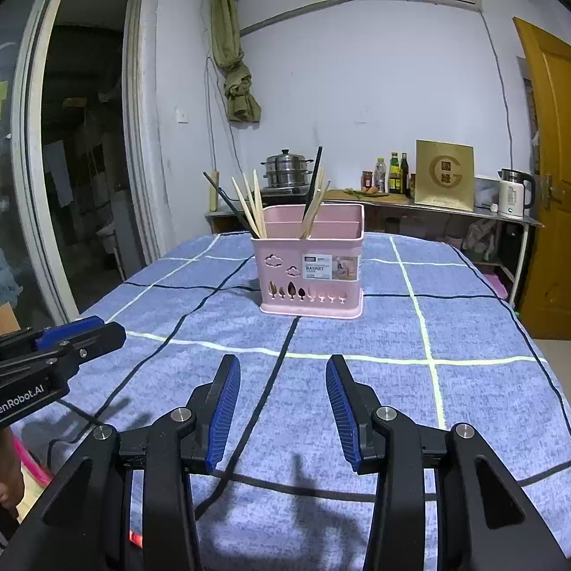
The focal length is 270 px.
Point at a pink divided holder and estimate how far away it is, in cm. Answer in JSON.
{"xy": [296, 286], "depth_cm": 36.5}
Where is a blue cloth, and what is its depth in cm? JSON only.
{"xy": [462, 363], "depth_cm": 24.5}
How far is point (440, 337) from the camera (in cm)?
28.9
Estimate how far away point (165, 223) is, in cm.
127.0
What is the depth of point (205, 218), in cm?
148.7
